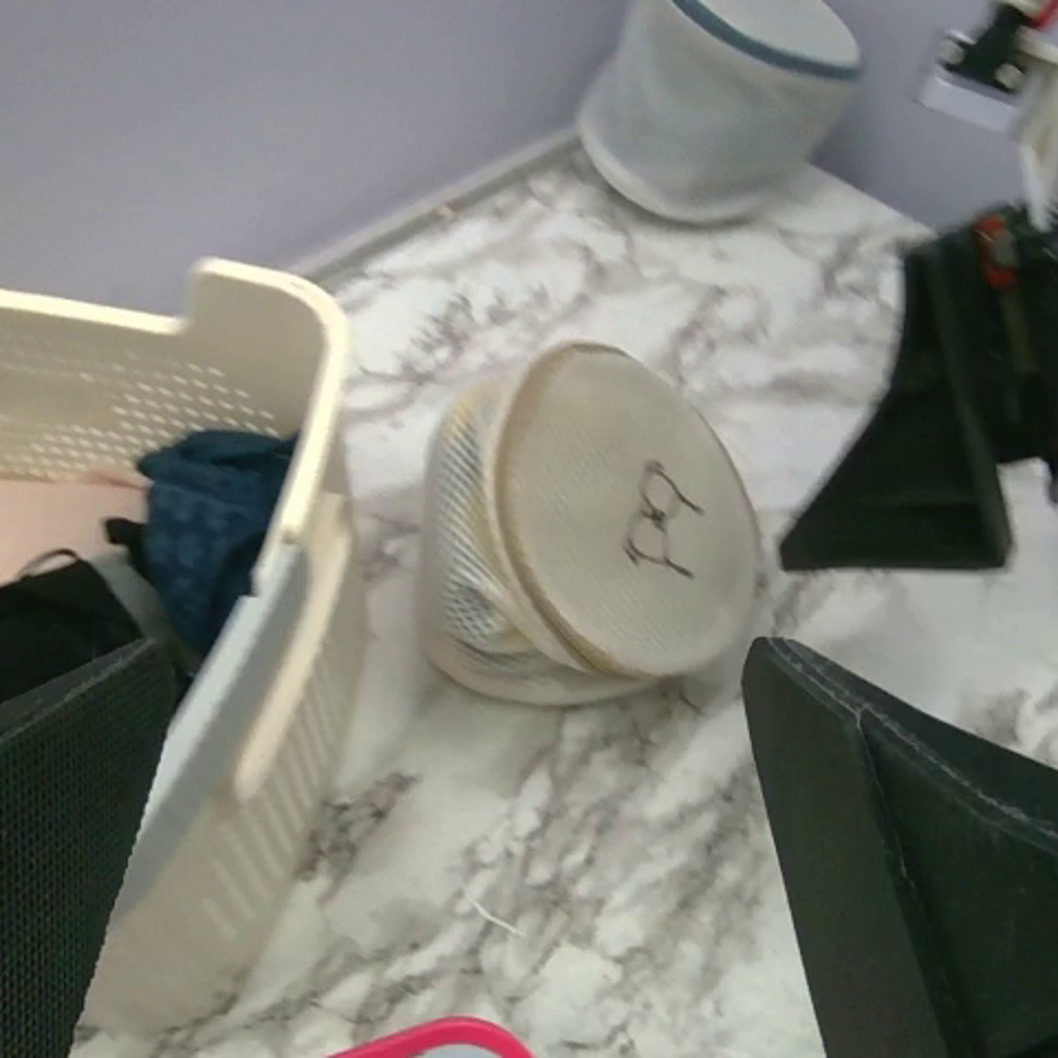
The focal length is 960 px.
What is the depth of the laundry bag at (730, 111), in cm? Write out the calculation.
Actual size: about 18.4 cm
Edge pixels: (580, 111), (843, 111)
Size in the image = 843 - 580 = 263 px
Distance from the camera = focal length * actual size / size in the image = 960 * 18.4 / 263 = 67.2 cm
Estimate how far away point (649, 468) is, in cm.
45.2
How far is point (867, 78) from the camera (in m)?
0.728
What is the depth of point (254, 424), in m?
0.431
